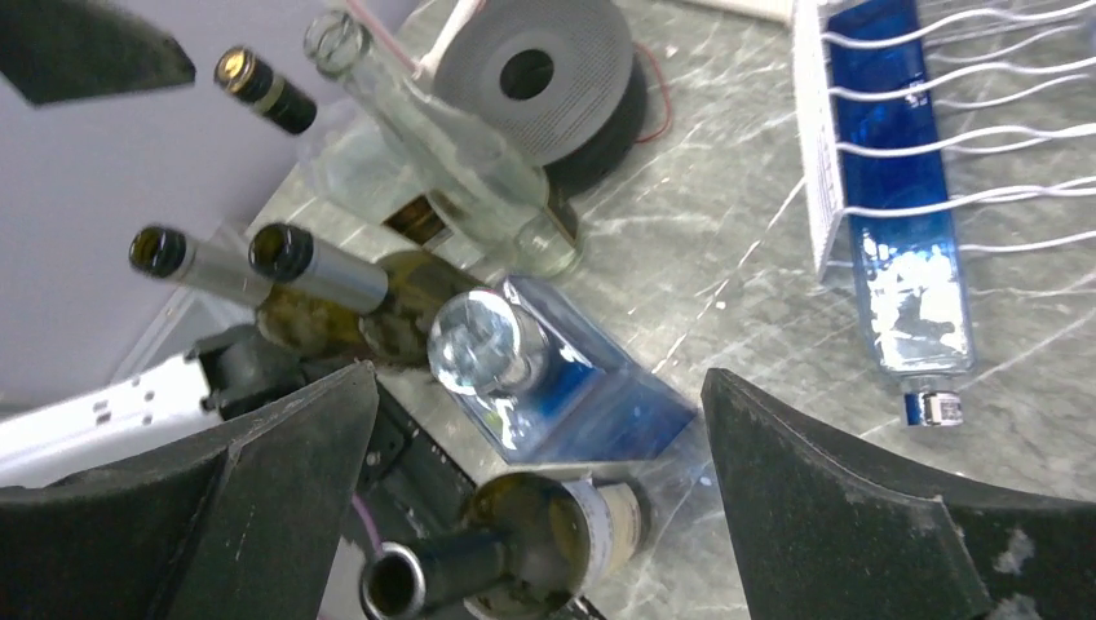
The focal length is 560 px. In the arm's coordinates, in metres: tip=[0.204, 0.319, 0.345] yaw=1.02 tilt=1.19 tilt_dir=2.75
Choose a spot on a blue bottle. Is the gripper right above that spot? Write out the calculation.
Blue bottle: at (557, 394)
Going straight down, the gripper lands at: (704, 441)
Gap right in the image ≈ -0.017 m
Gap up in the image ≈ 0.003 m
Image right, in the arm's axes = (cos(yaw), sin(yaw)) = (cos(1.02), sin(1.02)) = (0.523, 0.852)
Image up, in the arm's axes = (-sin(yaw), cos(yaw)) = (-0.852, 0.523)
Move = gap right * image right + gap up * image up = -0.017 * (0.523, 0.852) + 0.003 * (-0.852, 0.523) = (-0.011, -0.013) m
Target = tip + move = (0.204, 0.319) + (-0.011, -0.013) = (0.193, 0.306) m
Length of the move = sqrt((-0.011)^2 + (-0.013)^2) = 0.017 m
Lined up (within 0.02 m)? 0.017 < 0.02, so yes
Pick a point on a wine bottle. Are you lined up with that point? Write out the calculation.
Wine bottle: at (549, 535)
Going straight down, the gripper lands at: (704, 441)
Gap right in the image ≈ -0.051 m
Gap up in the image ≈ -0.054 m
Image right, in the arm's axes = (cos(yaw), sin(yaw)) = (cos(1.02), sin(1.02)) = (0.523, 0.852)
Image up, in the arm's axes = (-sin(yaw), cos(yaw)) = (-0.852, 0.523)
Move = gap right * image right + gap up * image up = -0.051 * (0.523, 0.852) + (-0.054) * (-0.852, 0.523) = (0.019, -0.072) m
Target = tip + move = (0.204, 0.319) + (0.019, -0.072) = (0.223, 0.247) m
Length of the move = sqrt(0.019^2 + (-0.072)^2) = 0.074 m
Lined up (within 0.02 m)? 0.074 >= 0.02, so no
